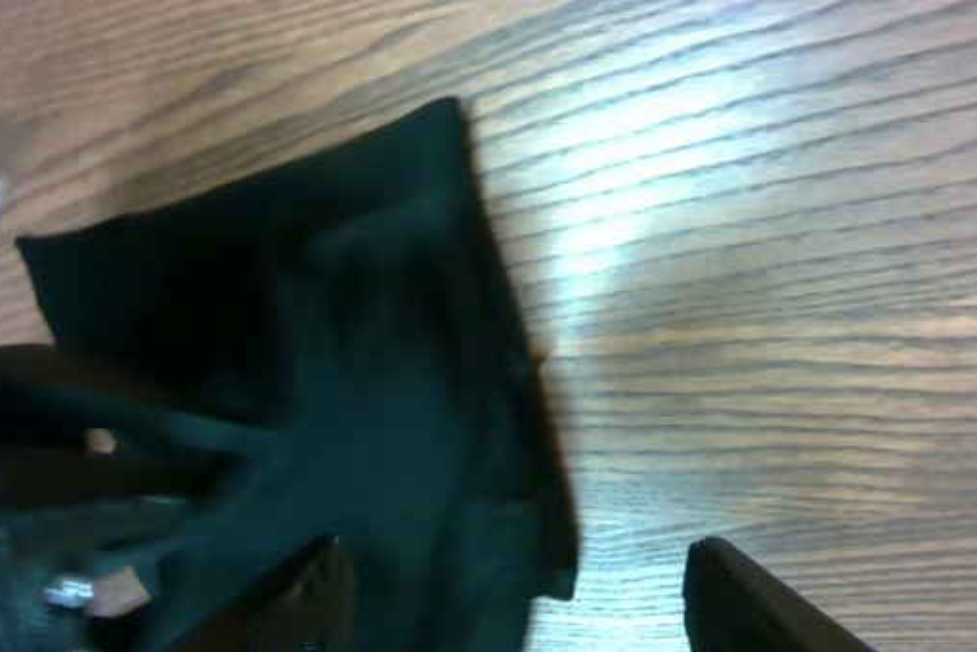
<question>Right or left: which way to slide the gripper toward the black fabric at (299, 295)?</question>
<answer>left</answer>
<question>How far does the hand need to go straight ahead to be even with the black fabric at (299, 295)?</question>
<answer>15.9 cm</answer>
